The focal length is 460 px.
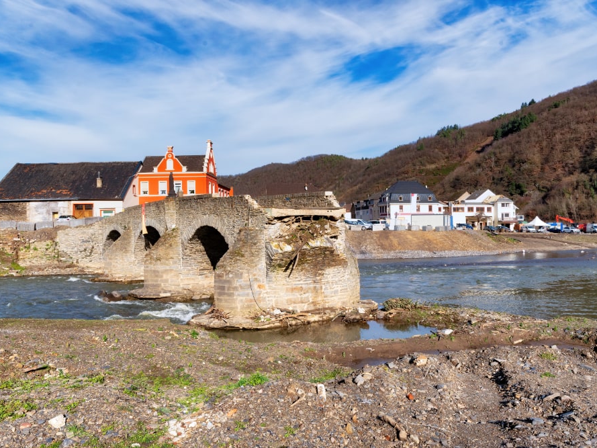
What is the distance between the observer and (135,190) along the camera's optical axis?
42.8m

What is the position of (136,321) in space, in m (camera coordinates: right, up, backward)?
(-4.63, -2.79, -13.04)

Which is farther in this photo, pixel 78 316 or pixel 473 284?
pixel 473 284

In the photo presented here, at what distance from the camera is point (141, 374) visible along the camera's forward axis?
310 inches

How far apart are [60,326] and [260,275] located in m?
5.88

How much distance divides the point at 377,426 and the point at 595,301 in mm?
16344

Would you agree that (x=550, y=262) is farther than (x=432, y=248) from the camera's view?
No

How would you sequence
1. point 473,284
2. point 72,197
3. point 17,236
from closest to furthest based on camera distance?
point 473,284, point 17,236, point 72,197

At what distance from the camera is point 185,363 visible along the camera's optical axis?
866 centimetres

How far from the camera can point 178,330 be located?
1185 cm

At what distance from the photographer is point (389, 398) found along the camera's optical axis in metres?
6.89

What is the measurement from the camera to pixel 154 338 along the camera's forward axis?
33.8 feet

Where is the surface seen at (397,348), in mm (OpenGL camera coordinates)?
(2373, -3005, -10997)

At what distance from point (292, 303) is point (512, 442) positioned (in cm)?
1000

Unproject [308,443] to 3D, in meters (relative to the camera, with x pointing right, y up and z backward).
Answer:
(0.12, -2.57, -5.34)

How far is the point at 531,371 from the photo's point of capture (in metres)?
8.33

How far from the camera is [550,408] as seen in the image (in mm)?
6440

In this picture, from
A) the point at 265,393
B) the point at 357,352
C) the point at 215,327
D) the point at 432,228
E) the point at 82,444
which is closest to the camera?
the point at 82,444

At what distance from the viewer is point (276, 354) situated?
33.1ft

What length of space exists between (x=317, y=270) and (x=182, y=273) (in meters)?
7.64

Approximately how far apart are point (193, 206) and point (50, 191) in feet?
93.8

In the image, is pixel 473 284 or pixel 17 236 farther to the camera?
pixel 17 236

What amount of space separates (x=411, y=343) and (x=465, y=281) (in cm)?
1564
